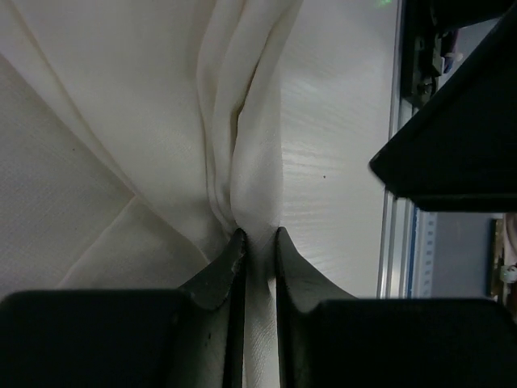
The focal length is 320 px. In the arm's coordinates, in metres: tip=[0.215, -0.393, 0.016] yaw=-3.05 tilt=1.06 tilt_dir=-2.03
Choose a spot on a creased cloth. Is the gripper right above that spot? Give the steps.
Creased cloth: at (164, 86)
Spot straight below the gripper: (259, 234)
Offset right in the image ~ -0.041 m
Offset up in the image ~ 0.063 m
Image right, in the arm's axes = (cos(yaw), sin(yaw)) = (cos(-3.05), sin(-3.05)) = (-0.996, -0.091)
Image up, in the arm's axes = (-sin(yaw), cos(yaw)) = (0.091, -0.996)
Move = offset right * image right + offset up * image up = -0.041 * (-0.996, -0.091) + 0.063 * (0.091, -0.996) = (0.047, -0.059) m
New position = tip + move = (0.215, -0.393) + (0.047, -0.059) = (0.262, -0.452) m
Distance to move = sqrt(0.047**2 + (-0.059)**2) = 0.075 m
Lined up (within 0.02 m)? 0.075 >= 0.02, so no
